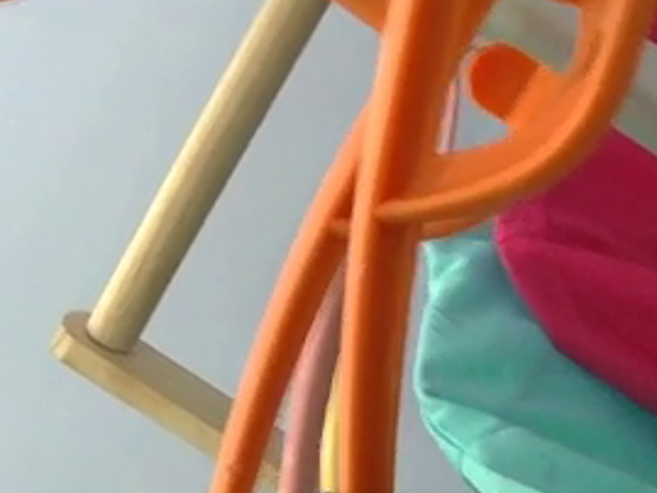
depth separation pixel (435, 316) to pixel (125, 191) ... 0.34 m
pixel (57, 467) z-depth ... 0.80 m
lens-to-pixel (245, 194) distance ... 0.72 m
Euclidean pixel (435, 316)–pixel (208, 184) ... 0.20 m
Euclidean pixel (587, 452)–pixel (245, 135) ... 0.27 m
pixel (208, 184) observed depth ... 0.56 m
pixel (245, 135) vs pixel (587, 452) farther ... Pixel (245, 135)
